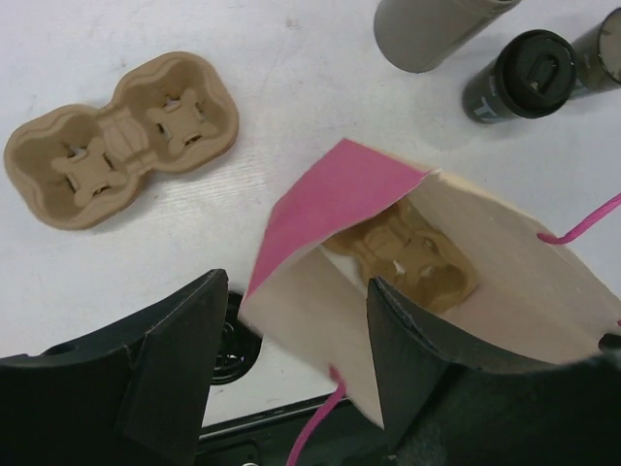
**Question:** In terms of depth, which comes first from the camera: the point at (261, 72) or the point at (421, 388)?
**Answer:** The point at (421, 388)

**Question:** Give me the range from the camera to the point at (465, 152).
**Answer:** Around 48.6 cm

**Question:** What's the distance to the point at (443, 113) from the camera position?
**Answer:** Around 47.9 cm

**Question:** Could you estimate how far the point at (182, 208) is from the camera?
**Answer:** Around 42.7 cm

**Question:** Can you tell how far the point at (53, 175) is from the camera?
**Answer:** Around 37.5 cm

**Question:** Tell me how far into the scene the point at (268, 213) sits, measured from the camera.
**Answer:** Around 44.4 cm

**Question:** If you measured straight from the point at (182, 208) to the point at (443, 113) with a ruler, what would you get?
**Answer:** Around 33.9 cm

